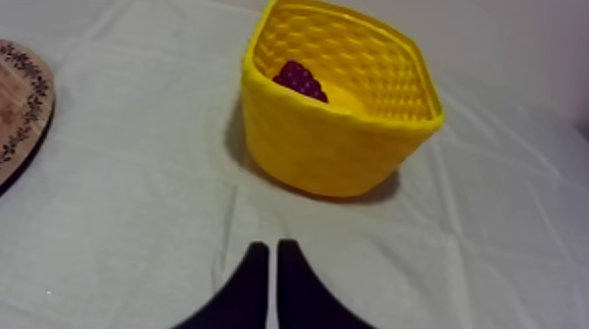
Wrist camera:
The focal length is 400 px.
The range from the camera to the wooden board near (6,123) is 30.6 cm.
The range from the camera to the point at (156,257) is 27.5 cm.
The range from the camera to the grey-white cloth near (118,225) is 28.3 cm.
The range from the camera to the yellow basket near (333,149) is 30.6 cm.
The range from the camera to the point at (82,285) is 24.0 cm.
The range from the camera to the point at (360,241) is 34.1 cm.
